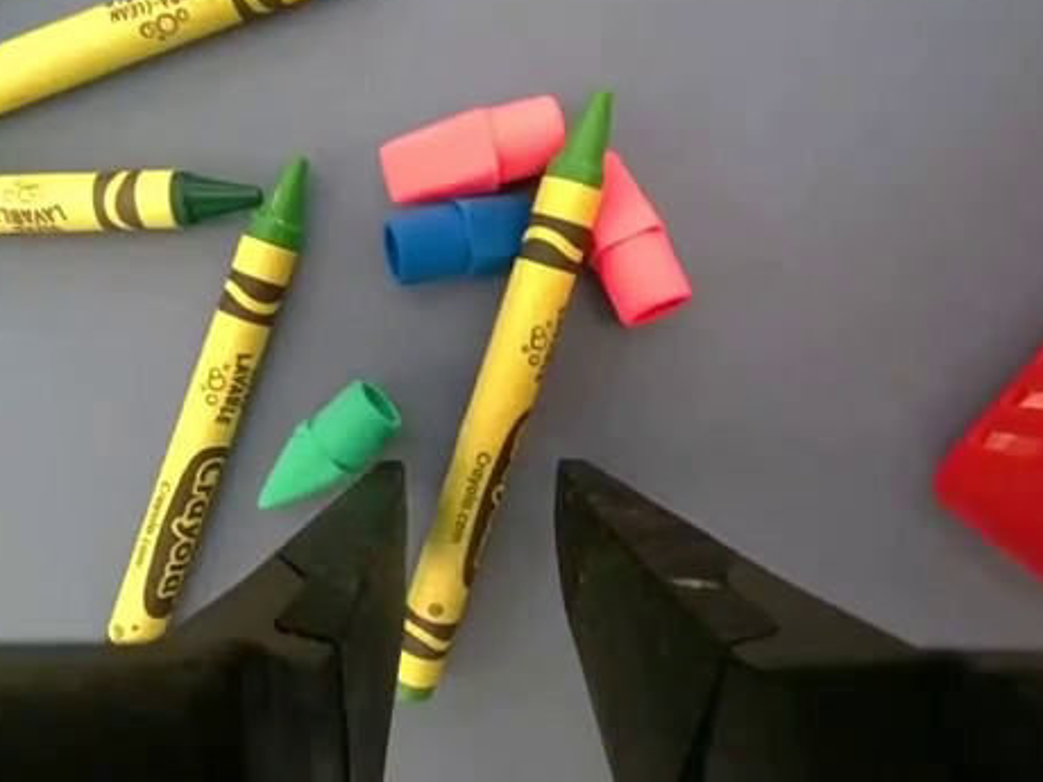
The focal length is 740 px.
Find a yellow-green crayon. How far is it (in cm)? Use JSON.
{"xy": [567, 200], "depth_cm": 9.7}
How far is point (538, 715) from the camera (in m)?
0.12
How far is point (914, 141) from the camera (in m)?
0.10
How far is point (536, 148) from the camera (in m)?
0.10
